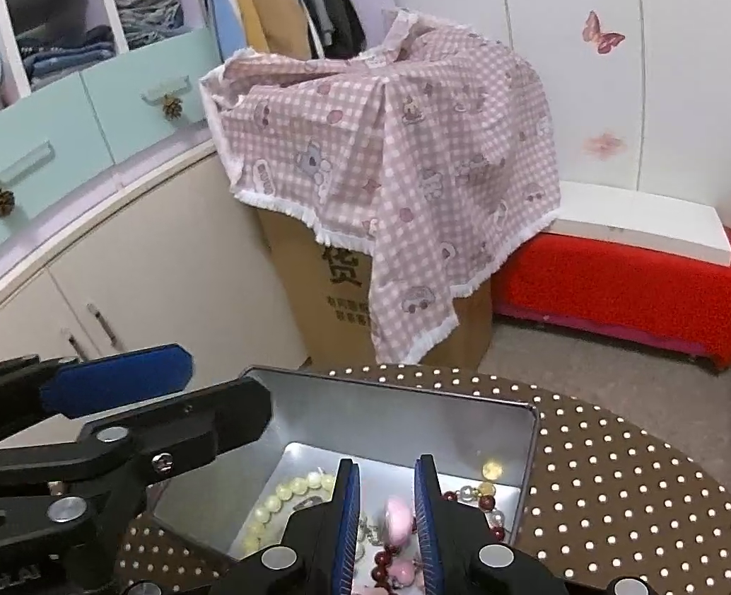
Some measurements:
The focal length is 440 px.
Quick sanity check: the spot at (319, 147) more than 40cm out from the camera? Yes or no?
Yes.
So how far away from us is the spot at (485, 576) in this picture?
6.5cm.
how far is it the spot at (20, 374) to the spot at (334, 390)
13.5cm.
Depth to the spot at (725, 497), please.
15.1cm.
